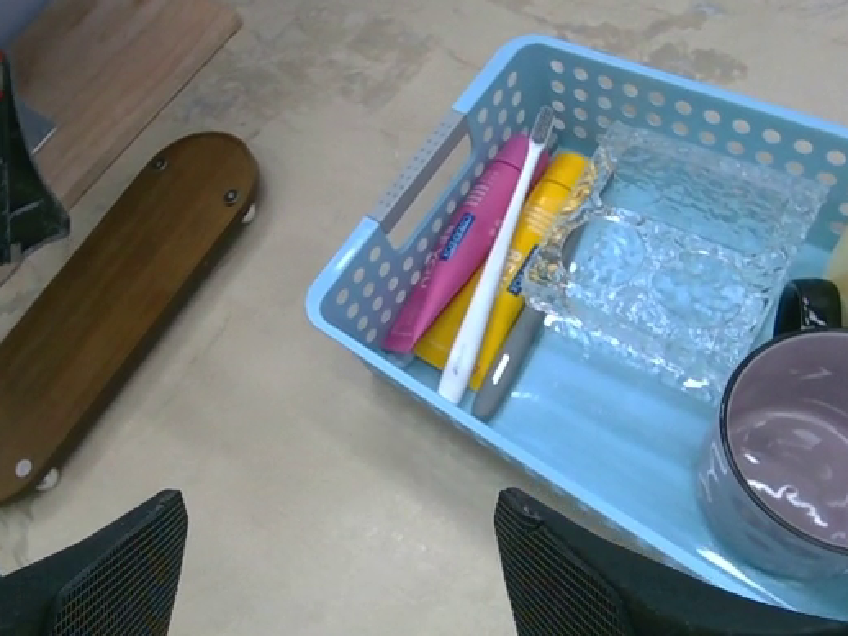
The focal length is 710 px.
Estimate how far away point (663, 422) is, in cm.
36.7
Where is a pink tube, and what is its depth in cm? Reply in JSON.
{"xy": [457, 254], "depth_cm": 40.3}
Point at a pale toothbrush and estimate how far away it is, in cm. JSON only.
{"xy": [462, 361], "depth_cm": 39.7}
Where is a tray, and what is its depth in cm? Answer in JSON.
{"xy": [596, 427], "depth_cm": 37.7}
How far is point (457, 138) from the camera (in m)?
0.394
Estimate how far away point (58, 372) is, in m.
0.476
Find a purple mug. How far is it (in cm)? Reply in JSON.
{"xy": [847, 463], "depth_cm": 32.9}
